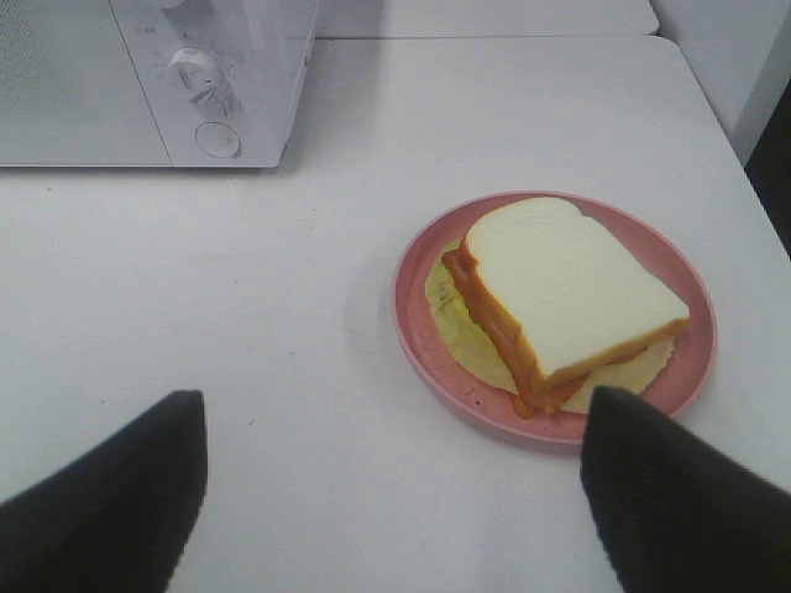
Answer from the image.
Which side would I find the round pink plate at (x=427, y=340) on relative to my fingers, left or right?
right
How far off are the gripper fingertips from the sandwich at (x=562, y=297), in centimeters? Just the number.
28.5
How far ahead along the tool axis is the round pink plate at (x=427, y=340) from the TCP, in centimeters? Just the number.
26.9
